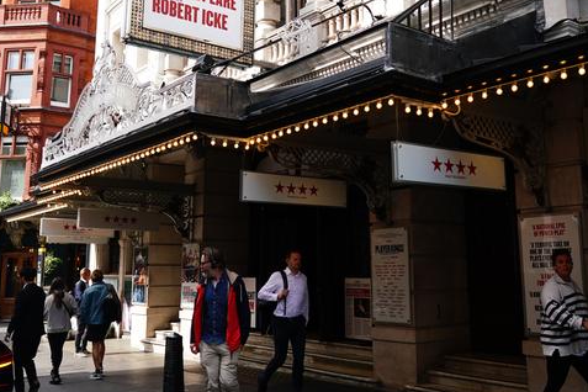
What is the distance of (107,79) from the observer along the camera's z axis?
518 inches

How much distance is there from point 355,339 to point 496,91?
22.0ft

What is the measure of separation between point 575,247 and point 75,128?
35.1 feet

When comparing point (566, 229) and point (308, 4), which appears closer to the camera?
point (566, 229)

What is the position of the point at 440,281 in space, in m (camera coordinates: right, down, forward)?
(2.33, 1.35, 10.31)

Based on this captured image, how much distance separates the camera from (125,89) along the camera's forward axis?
1247cm

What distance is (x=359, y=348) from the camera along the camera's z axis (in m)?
11.6

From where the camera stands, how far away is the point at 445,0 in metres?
9.98

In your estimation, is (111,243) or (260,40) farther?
(111,243)

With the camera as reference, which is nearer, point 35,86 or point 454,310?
point 454,310

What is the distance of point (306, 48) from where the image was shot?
12237 mm

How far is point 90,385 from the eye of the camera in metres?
11.4

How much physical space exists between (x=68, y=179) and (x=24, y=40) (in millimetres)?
21783

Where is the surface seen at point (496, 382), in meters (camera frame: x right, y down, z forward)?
(2.75, 2.52, 8.92)

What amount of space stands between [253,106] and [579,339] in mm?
5302

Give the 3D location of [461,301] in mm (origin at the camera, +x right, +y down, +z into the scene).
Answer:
(2711, 1692, 10535)

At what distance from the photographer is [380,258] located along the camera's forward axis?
1061 centimetres

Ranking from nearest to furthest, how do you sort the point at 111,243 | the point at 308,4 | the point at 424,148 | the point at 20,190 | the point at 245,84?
the point at 424,148
the point at 245,84
the point at 308,4
the point at 111,243
the point at 20,190

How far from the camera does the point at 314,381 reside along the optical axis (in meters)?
11.2

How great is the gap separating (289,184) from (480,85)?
4.24 m

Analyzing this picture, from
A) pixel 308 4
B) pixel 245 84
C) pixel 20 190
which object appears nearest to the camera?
pixel 245 84

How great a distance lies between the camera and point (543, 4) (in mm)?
8270

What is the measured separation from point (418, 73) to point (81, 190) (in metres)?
9.19
